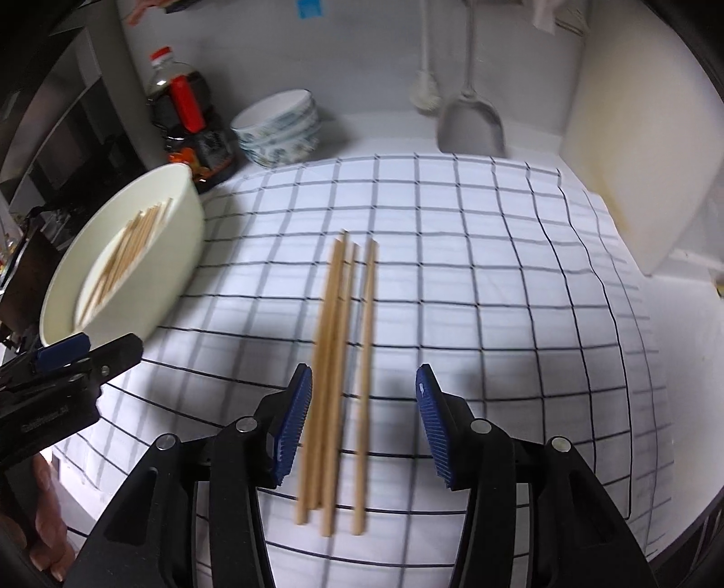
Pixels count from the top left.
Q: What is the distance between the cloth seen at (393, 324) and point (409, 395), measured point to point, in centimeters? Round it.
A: 6 cm
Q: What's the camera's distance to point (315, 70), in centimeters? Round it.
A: Around 30 cm.
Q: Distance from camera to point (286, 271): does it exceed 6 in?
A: Yep
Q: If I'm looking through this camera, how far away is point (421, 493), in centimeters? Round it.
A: Its depth is about 15 cm.
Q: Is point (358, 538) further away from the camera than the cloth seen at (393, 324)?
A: Nope
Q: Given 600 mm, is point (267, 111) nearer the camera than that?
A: Yep
